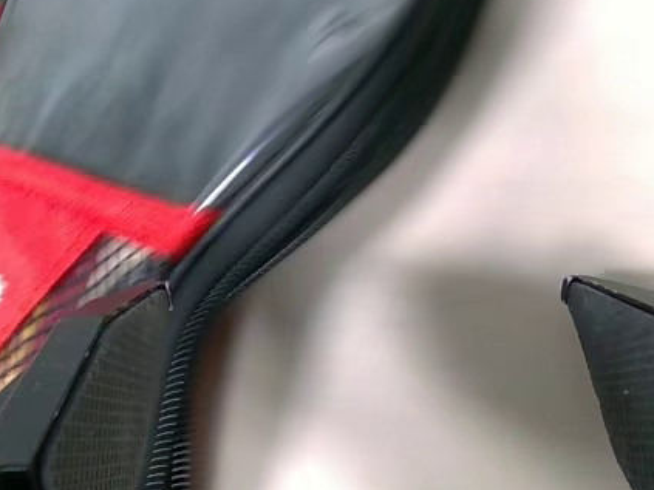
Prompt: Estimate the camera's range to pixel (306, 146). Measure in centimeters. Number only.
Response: 12.1

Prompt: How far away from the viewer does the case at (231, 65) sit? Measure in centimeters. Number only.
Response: 14.6

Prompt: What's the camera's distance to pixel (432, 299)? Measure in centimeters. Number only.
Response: 12.5

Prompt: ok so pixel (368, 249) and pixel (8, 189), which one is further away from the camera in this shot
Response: pixel (8, 189)

